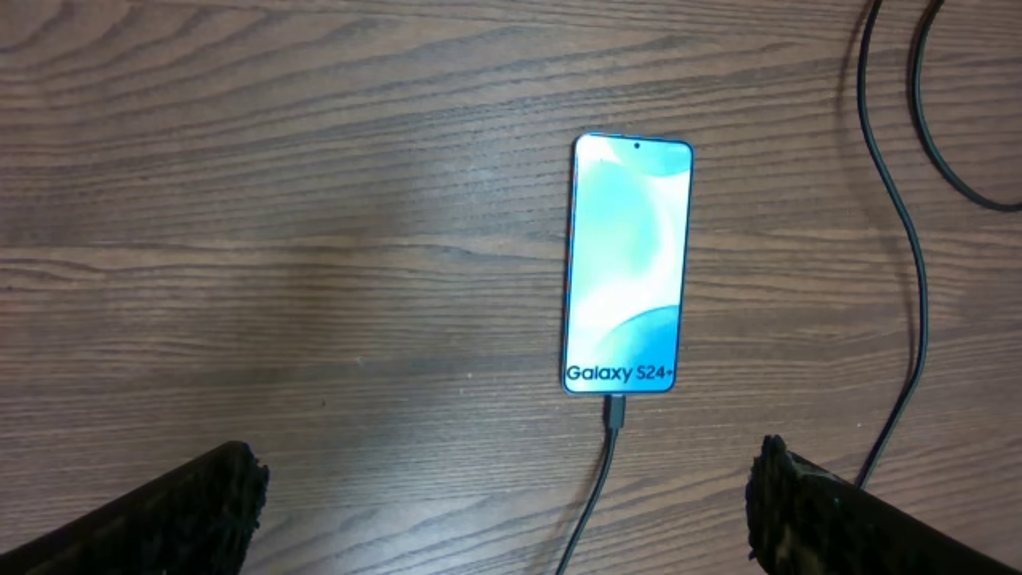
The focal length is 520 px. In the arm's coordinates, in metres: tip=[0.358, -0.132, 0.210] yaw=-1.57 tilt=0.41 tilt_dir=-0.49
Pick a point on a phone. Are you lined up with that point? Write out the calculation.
Phone: pixel (633, 170)
Spot straight below the gripper: (437, 310)
Offset right in the image ~ 0.116 m
Offset up in the image ~ 0.084 m
Image right, in the arm's axes = (cos(yaw), sin(yaw)) = (cos(-1.57), sin(-1.57)) = (0.001, -1.000)
Image up, in the arm's axes = (-sin(yaw), cos(yaw)) = (1.000, 0.001)
Move = offset right * image right + offset up * image up = 0.116 * (0.001, -1.000) + 0.084 * (1.000, 0.001) = (0.084, -0.116) m
Target = tip + move = (0.358, -0.132) + (0.084, -0.116) = (0.442, -0.248) m
Length of the move = sqrt(0.084**2 + (-0.116)**2) = 0.143 m
Lined up (within 0.02 m)? 0.143 >= 0.02, so no
